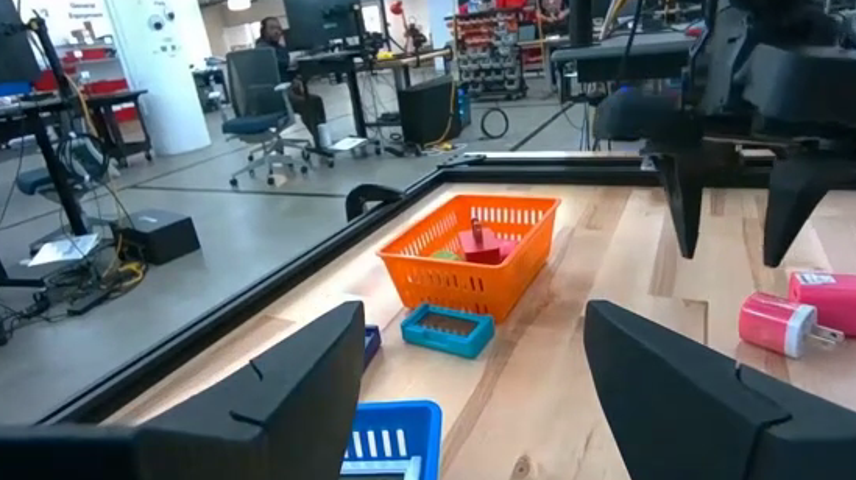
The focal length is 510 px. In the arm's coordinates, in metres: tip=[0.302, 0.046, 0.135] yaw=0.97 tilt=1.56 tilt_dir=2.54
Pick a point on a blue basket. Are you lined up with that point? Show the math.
Blue basket: at (398, 421)
Spot straight below the gripper: below the picture
Error right in the picture ~ -0.040 m
Error up in the picture ~ 0.094 m
Picture right, in the arm's axes = (cos(yaw), sin(yaw)) = (cos(0.97), sin(0.97)) = (0.565, 0.825)
Picture up, in the arm's axes = (-sin(yaw), cos(yaw)) = (-0.825, 0.565)
Move = error right * picture right + error up * picture up = -0.040 * (0.565, 0.825) + 0.094 * (-0.825, 0.565) = (-0.100, 0.020) m
New position = tip + move = (0.302, 0.046) + (-0.100, 0.020) = (0.202, 0.066) m
Length of the move = sqrt((-0.100)**2 + 0.020**2) = 0.102 m
Lined up (within 0.02 m)? 0.102 >= 0.02, so no
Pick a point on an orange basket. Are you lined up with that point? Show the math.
Orange basket: at (470, 287)
Spot straight below the gripper: below the picture
Error right in the picture ~ 0.003 m
Error up in the picture ~ 0.250 m
Picture right, in the arm's axes = (cos(yaw), sin(yaw)) = (cos(0.97), sin(0.97)) = (0.565, 0.825)
Picture up, in the arm's axes = (-sin(yaw), cos(yaw)) = (-0.825, 0.565)
Move = error right * picture right + error up * picture up = 0.003 * (0.565, 0.825) + 0.250 * (-0.825, 0.565) = (-0.205, 0.144) m
New position = tip + move = (0.302, 0.046) + (-0.205, 0.144) = (0.097, 0.190) m
Length of the move = sqrt((-0.205)**2 + 0.144**2) = 0.251 m
Lined up (within 0.02 m)? 0.251 >= 0.02, so no
